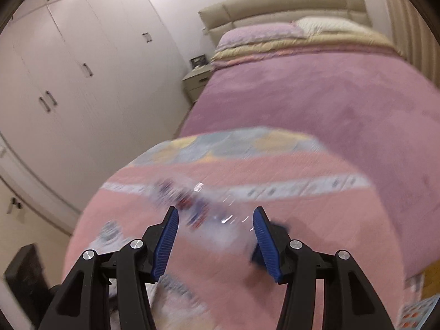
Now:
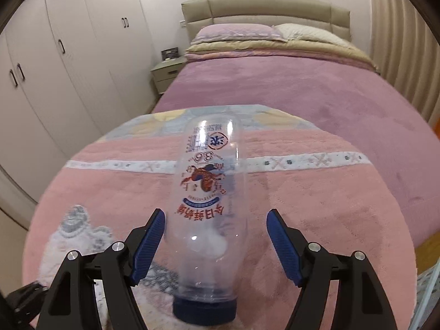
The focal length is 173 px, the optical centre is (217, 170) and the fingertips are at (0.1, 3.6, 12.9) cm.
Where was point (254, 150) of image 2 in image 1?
[244, 178]
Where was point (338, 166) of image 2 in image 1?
[323, 193]
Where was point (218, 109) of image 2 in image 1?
[223, 135]
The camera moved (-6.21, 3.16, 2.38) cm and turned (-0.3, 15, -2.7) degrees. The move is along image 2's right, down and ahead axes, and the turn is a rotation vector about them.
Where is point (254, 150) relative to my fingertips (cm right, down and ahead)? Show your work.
Same point in image 1: (244, 178)
Lens distortion: small
Corrected for the turn = (244, 178) rotated by (0.3, -15, 2.7) degrees = (198, 177)
Parallax in x = 198 - 254 = -56 px
Pixels from centre = 198 - 217 = -19 px
Depth = (focal length * move right - pixels from centre * move ahead) / parallax = (173 * (-6.21) - (-19) * 2.38) / (-56) = (-1074.33 - (-45.22)) / (-56) = -1029.11 / (-56) = 18.4 cm
Right of the camera = (x - centre x) * depth / focal length = (254 - 217) * 18.4 / 173 = 3.9 cm
Down from the camera = (y - centre y) * depth / focal length = (150 - 170) * 18.4 / 173 = -2.1 cm
From the fingertips = (right, down, depth) - fingertips = (3.9, -2.1, 18.4) - (0.1, 3.6, 12.9) = (3.8, -5.7, 5.5) cm
Would closing now pinch that exact spot? no
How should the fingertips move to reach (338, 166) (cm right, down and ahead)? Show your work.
Same point in image 1: (323, 193)
Lens distortion: too large to triangulate
Estimated depth ~ 15.1 cm
Right of the camera ~ 12.9 cm
Down from the camera ~ -0.4 cm
From the fingertips = (right, down, depth) - fingertips = (12.9, -0.4, 15.1) - (0.1, 3.6, 12.9) = (12.8, -4.0, 2.2) cm
Would closing now pinch that exact spot? no
